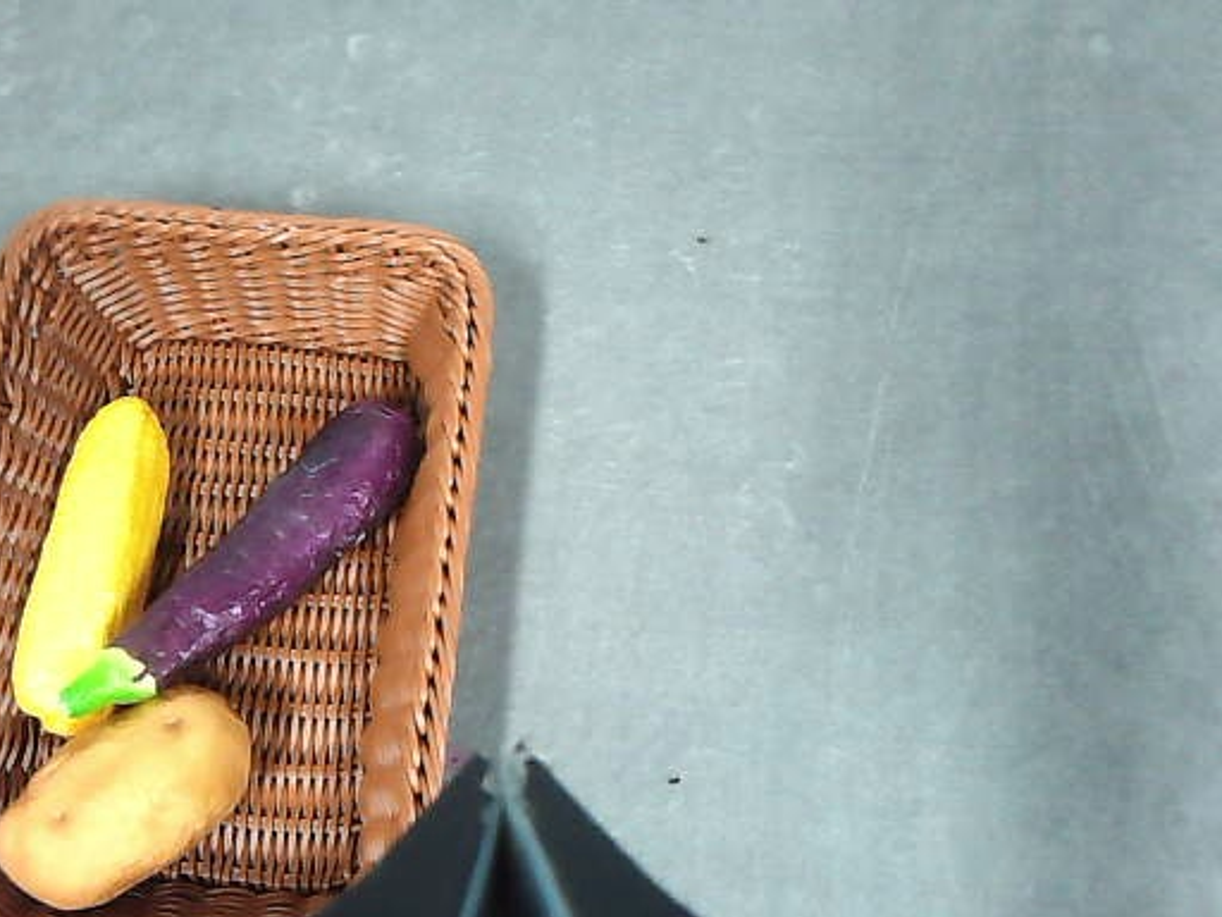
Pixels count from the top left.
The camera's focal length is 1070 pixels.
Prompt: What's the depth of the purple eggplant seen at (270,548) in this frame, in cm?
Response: Roughly 39.5 cm.

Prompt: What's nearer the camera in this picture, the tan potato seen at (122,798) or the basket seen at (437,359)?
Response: The tan potato.

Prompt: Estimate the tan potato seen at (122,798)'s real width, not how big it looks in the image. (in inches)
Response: Roughly 2.2 in.

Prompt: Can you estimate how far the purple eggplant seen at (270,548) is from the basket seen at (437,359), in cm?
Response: Roughly 10.2 cm.

